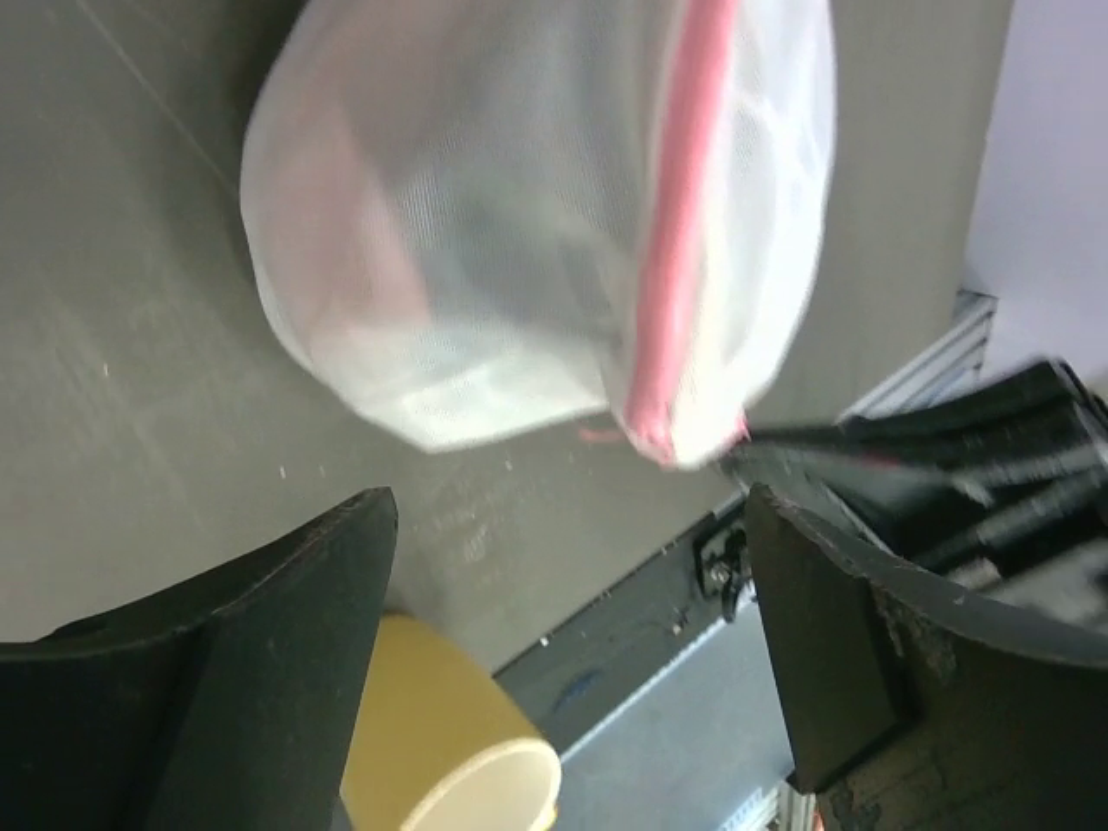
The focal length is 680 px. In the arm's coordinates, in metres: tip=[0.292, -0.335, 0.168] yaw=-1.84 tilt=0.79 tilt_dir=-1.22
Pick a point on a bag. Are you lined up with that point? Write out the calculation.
Bag: pixel (617, 194)
Spot straight below the gripper: (419, 402)
Error right in the picture ≈ 0.024 m
Error up in the picture ≈ 0.062 m
Picture right, in the arm's axes = (cos(yaw), sin(yaw)) = (cos(-1.84), sin(-1.84)) = (-0.266, -0.964)
Picture up, in the arm's axes = (-sin(yaw), cos(yaw)) = (0.964, -0.266)
Move = error right · picture right + error up · picture up = 0.024 · (-0.266, -0.964) + 0.062 · (0.964, -0.266) = (0.053, -0.040) m
Target = tip + move = (0.292, -0.335) + (0.053, -0.040) = (0.345, -0.375) m
Length of the move = √(0.053² + (-0.040)²) = 0.066 m
Lined up (within 0.02 m)? 0.066 ≥ 0.02, so no
